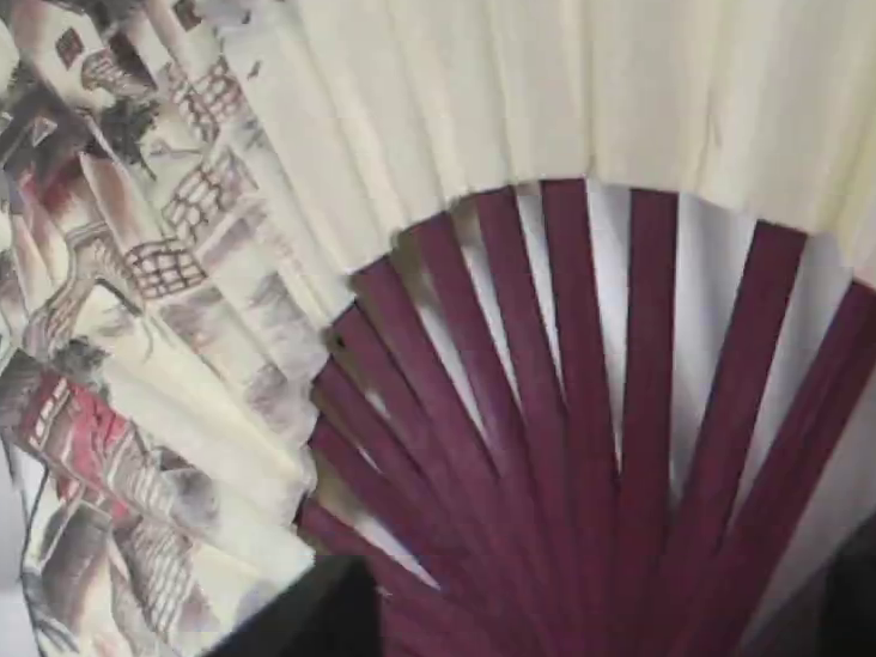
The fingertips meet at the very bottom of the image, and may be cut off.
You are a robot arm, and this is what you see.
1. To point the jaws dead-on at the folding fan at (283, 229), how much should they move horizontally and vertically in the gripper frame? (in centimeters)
Left 6 cm and up 2 cm.
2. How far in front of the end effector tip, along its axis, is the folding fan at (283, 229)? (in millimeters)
119 mm.
